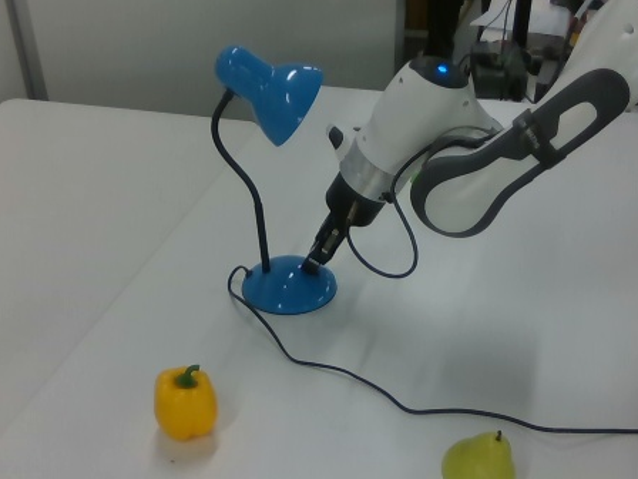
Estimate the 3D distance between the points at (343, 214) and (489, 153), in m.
0.245
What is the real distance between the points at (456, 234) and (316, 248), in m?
0.216
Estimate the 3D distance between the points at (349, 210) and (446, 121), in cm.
17.4
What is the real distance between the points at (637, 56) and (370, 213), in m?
0.375
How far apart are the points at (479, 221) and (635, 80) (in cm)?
21.5
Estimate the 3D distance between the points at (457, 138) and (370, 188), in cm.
13.1
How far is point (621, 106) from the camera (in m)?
0.897
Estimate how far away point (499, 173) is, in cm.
94.7
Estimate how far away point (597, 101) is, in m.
0.890
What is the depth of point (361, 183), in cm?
109.0
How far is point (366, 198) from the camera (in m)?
1.126
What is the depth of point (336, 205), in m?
1.134
